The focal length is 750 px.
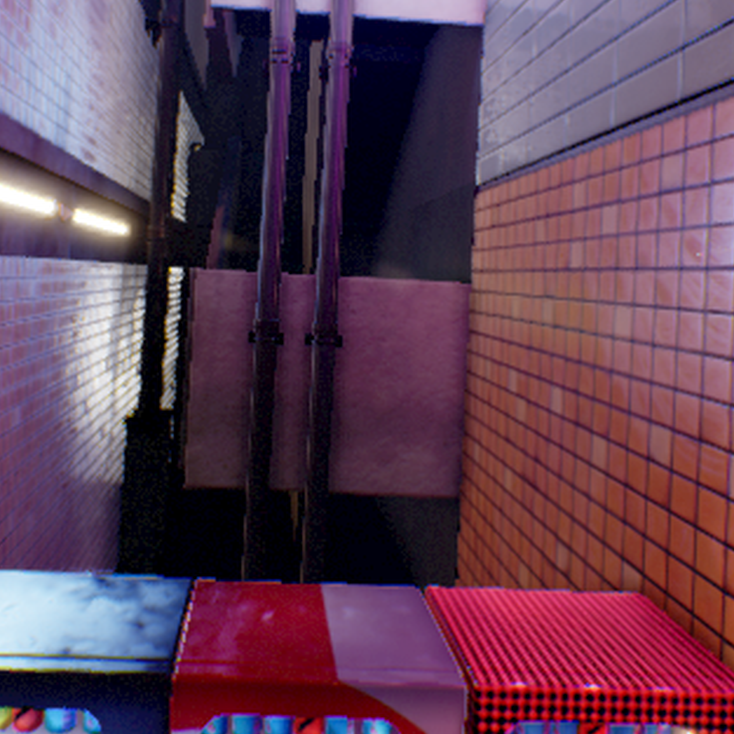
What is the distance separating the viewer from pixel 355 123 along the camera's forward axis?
10892 millimetres

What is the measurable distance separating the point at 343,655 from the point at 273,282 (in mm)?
4047

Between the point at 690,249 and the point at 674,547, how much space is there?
1.41 m

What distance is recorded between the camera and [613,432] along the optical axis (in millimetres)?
4447

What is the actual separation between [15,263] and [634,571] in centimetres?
394

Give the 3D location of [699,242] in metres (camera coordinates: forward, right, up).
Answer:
(3.57, 1.53, 0.60)

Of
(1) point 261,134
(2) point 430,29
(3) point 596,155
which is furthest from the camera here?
(1) point 261,134

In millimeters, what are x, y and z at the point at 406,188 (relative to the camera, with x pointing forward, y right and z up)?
(10801, 560, 2654)

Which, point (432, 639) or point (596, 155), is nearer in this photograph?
point (432, 639)

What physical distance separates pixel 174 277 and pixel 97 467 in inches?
227

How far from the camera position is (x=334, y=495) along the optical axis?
504 inches

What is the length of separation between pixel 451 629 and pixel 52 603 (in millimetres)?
1755

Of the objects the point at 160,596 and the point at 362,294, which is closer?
the point at 160,596

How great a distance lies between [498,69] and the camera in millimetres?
6587

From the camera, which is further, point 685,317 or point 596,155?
point 596,155

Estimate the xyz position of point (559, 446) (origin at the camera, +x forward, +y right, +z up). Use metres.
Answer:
(5.21, 1.24, -0.48)

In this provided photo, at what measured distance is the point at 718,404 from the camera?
347 cm

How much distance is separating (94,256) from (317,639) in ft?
14.5

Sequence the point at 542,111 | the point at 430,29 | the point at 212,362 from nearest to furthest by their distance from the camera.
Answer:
the point at 542,111, the point at 212,362, the point at 430,29

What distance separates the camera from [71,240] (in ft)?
18.6

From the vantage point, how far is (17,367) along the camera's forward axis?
186 inches

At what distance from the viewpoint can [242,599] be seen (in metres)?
3.62

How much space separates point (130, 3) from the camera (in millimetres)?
7136
